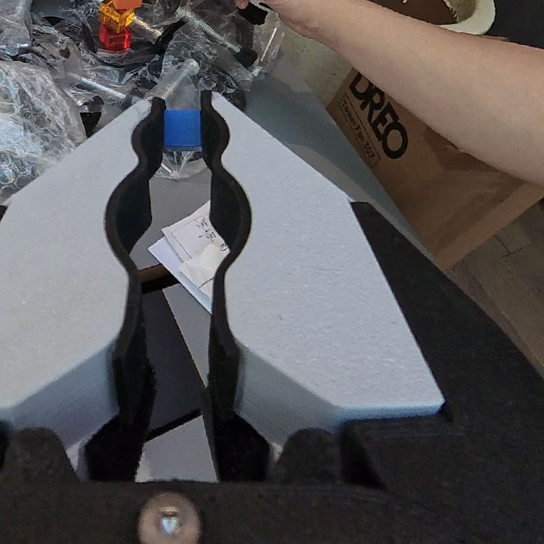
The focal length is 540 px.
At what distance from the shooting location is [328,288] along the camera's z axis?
84mm

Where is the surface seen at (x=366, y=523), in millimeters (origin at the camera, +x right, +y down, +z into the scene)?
(8, 22, 59)

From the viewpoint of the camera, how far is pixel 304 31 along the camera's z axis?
46.7cm

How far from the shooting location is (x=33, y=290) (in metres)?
0.077

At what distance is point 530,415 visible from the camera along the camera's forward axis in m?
0.074

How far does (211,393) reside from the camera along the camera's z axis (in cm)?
41.8

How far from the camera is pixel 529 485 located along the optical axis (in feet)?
0.224

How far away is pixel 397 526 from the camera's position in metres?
0.059

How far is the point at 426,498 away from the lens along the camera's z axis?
6.6cm

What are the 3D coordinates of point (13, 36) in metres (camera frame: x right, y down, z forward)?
(-0.222, -0.200, 0.401)

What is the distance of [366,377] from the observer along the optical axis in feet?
0.243
